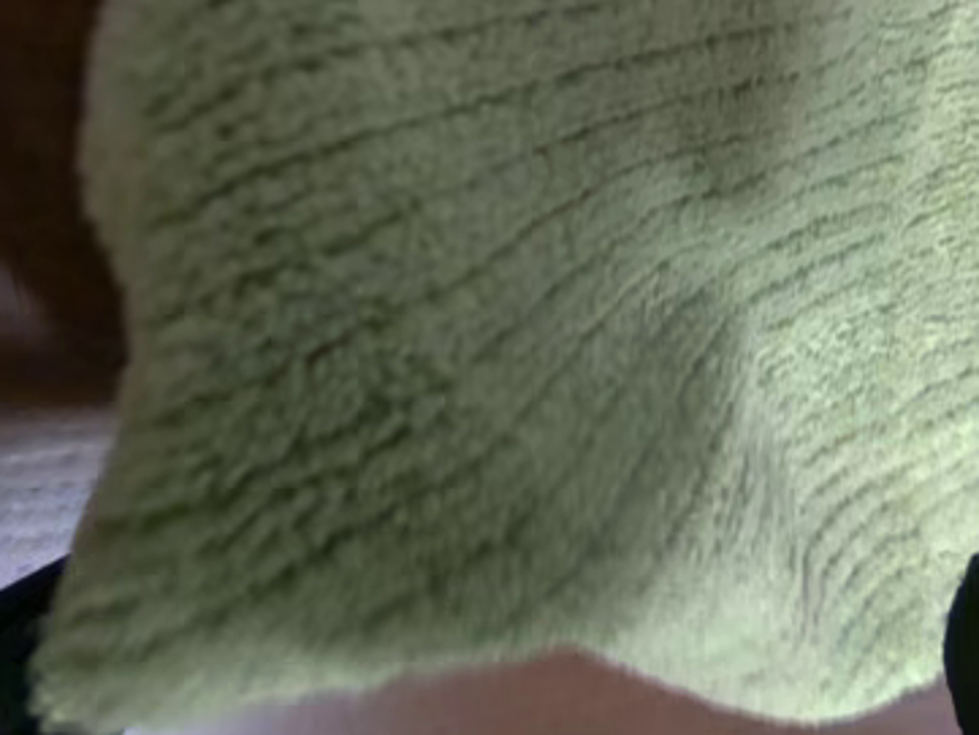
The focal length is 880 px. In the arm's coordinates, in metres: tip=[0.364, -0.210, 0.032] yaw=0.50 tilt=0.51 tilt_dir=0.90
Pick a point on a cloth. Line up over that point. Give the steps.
Cloth: pixel (714, 161)
Going straight down, the gripper lands at: (403, 442)
Offset right in the picture ~ 0.048 m
Offset up in the picture ~ 0.040 m
Picture right, in the arm's axes = (cos(yaw), sin(yaw)) = (cos(0.50), sin(0.50)) = (0.878, 0.479)
Picture up, in the arm's axes = (-sin(yaw), cos(yaw)) = (-0.479, 0.878)
Move = offset right * picture right + offset up * picture up = 0.048 * (0.878, 0.479) + 0.040 * (-0.479, 0.878) = (0.023, 0.058) m
New position = tip + move = (0.364, -0.210) + (0.023, 0.058) = (0.387, -0.152) m
Length of the move = sqrt(0.023**2 + 0.058**2) = 0.062 m
Already lined up (within 0.02 m)? 0.062 >= 0.02, so no
